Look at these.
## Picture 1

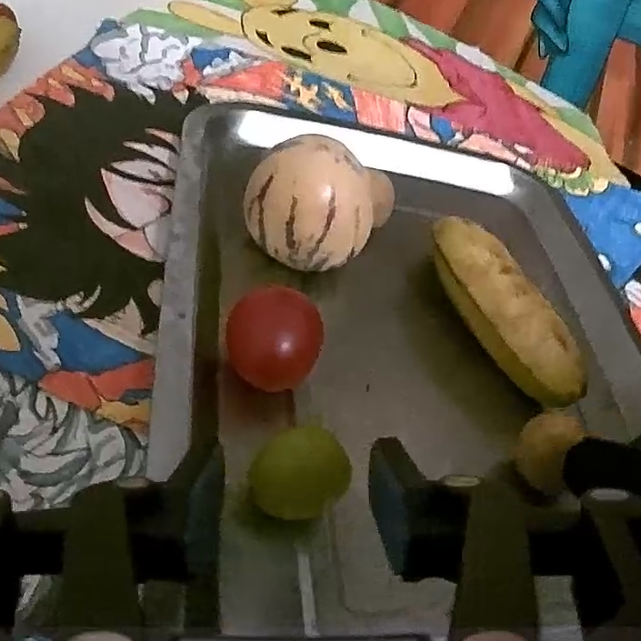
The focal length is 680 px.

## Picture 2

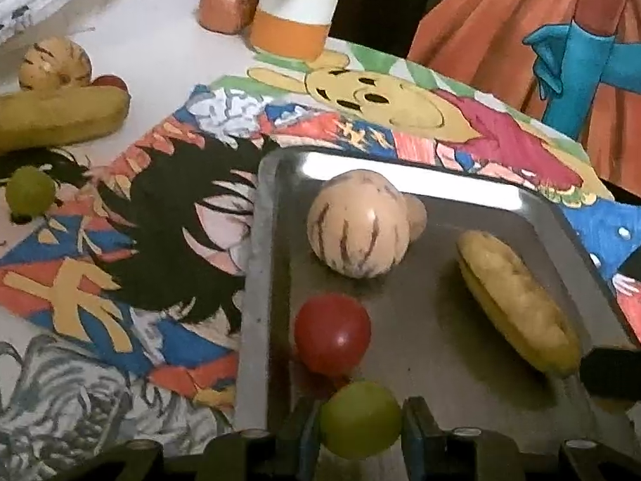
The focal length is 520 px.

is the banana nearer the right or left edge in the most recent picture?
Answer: Right.
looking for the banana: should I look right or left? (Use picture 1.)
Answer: Right.
